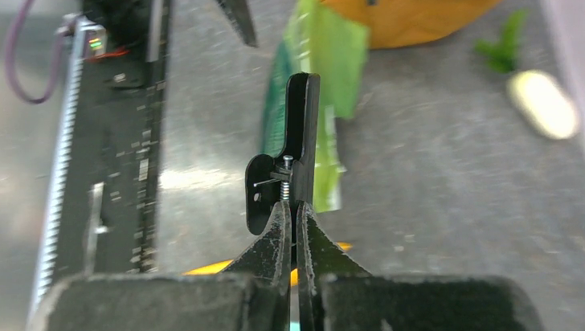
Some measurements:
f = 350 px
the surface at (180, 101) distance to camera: 55.7 centimeters
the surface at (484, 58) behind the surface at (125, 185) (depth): 10.1 centimeters
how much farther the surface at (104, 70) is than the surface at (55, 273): 8.5 centimeters
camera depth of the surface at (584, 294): 50.2 centimeters
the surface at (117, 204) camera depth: 50.2 centimeters
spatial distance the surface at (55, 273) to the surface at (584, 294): 76.1 centimeters
